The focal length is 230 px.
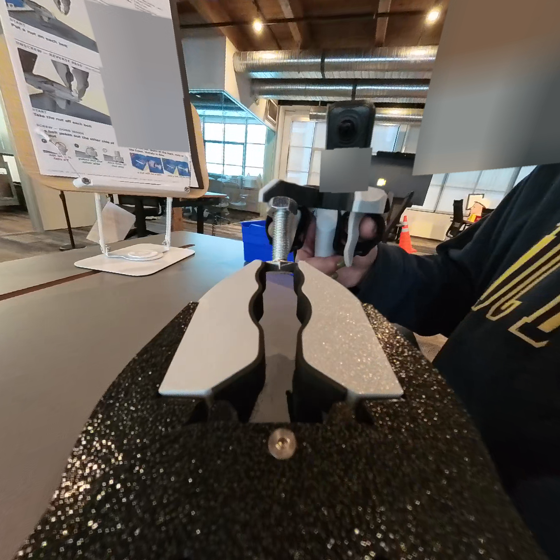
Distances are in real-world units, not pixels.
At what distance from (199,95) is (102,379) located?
6.156 meters

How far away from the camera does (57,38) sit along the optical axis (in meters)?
0.401

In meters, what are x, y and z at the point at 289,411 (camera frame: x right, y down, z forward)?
(0.009, 0.123, 0.221)

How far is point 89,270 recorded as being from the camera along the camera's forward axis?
0.468m

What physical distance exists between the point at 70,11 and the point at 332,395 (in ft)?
2.358

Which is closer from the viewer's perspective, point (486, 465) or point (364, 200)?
point (486, 465)

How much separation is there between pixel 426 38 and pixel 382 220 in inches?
217.37

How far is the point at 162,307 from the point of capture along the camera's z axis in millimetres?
368

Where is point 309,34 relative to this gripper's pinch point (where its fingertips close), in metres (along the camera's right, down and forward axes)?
(0.500, -4.095, 3.785)

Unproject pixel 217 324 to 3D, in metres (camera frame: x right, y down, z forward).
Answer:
(-0.022, 0.016, 0.084)

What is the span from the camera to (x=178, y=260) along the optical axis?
1.881ft

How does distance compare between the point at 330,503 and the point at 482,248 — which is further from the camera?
the point at 482,248

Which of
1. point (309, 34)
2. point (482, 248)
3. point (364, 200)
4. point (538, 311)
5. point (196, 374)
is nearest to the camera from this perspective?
point (196, 374)

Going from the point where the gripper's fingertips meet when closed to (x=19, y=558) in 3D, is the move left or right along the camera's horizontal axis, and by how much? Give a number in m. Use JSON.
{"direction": "left", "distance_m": 0.044}

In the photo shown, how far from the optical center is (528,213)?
0.242 m

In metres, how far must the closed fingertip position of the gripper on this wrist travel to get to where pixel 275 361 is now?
0.175

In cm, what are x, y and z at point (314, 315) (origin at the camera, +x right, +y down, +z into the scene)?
(1.3, 1.3, 8.9)

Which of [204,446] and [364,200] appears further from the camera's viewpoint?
[364,200]

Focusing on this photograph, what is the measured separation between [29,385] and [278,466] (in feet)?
0.951

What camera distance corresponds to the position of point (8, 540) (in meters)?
0.126

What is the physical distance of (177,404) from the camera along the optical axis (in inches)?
2.38

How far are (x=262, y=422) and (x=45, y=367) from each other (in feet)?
0.735

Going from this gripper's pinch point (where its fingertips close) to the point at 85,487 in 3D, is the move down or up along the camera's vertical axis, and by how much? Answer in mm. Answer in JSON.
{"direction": "down", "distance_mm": 50}

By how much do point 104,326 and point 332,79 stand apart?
5765 mm

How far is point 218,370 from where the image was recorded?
0.225 feet

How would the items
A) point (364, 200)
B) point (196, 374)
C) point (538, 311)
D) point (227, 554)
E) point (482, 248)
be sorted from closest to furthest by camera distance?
1. point (227, 554)
2. point (196, 374)
3. point (364, 200)
4. point (538, 311)
5. point (482, 248)

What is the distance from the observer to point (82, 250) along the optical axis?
0.572m
